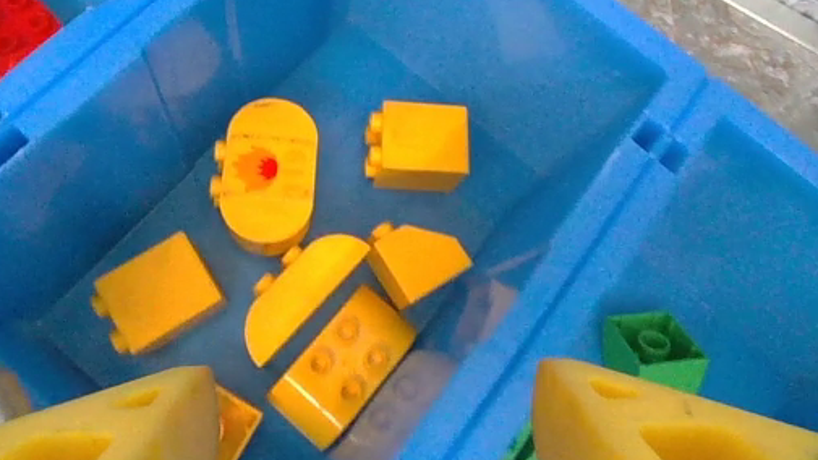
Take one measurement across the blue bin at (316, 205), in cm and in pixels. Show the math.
True size ≈ 16.1 cm
Edges: (74, 25), (516, 353)
Apparent size = √((516 - 74)² + (353 - 25)²) = 550 px
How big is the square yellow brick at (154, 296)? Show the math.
True size ≈ 4.0 cm
Edges: (112, 321), (206, 267)
Apparent size = √((206 - 112)² + (321 - 267)²) = 108 px
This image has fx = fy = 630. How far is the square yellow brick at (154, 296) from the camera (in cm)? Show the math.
Depth = focal length · true size / apparent size = 630 · 4.0 / 108 = 23.3 cm
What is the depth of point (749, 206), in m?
0.239
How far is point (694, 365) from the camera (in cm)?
26.5
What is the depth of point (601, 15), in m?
0.219
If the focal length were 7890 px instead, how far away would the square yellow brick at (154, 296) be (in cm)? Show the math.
Depth = focal length · true size / apparent size = 7890 · 4.0 / 108 = 292.2 cm
